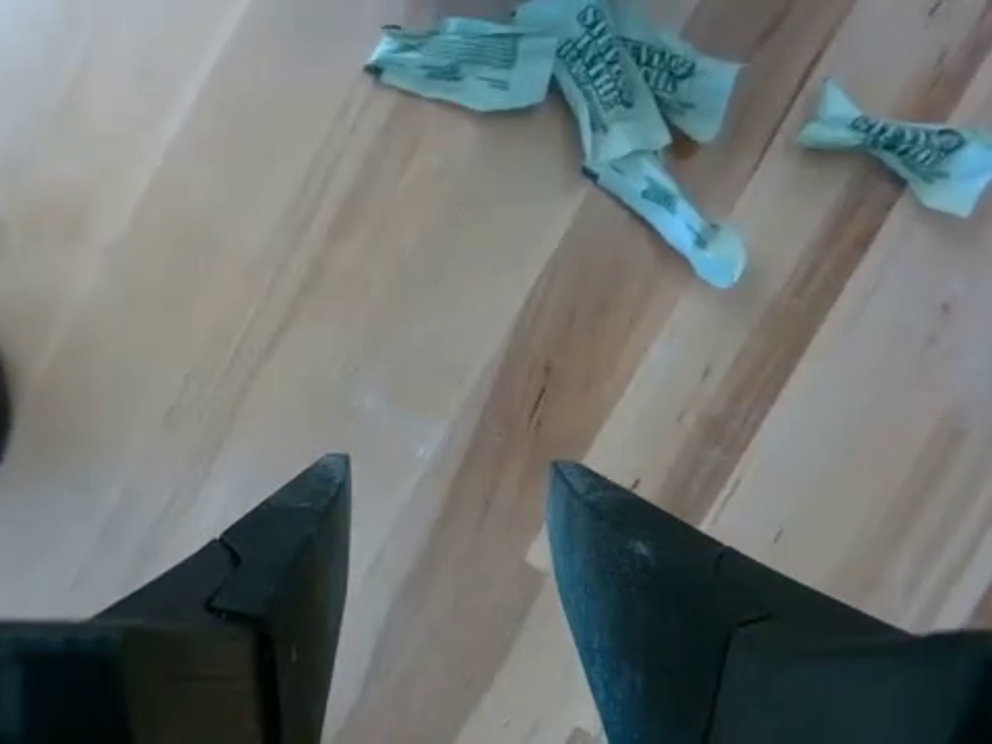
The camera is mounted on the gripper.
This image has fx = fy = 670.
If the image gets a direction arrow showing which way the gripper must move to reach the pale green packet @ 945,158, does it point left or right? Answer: Right.
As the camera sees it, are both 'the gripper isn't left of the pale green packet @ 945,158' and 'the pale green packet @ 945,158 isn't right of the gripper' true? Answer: No.
